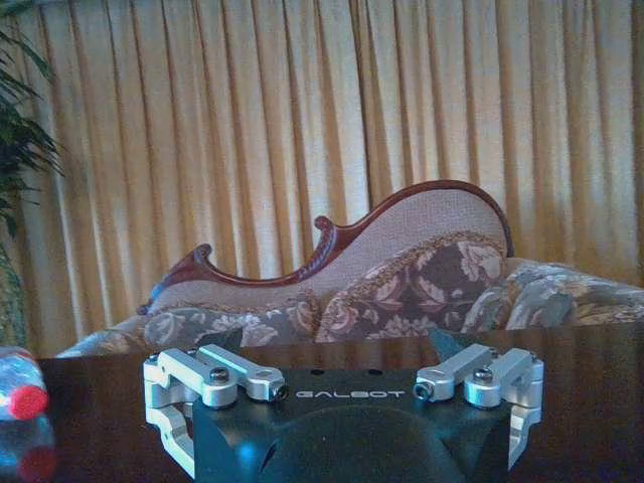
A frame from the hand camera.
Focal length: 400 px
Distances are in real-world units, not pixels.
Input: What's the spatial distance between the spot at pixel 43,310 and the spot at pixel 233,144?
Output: approx 1.60 metres
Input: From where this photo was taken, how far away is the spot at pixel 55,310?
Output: Around 2.45 metres.
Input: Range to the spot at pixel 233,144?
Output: Roughly 2.28 metres.
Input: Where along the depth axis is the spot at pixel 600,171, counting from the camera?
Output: Its depth is about 2.19 metres.
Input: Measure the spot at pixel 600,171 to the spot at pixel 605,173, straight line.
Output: ~0.03 metres
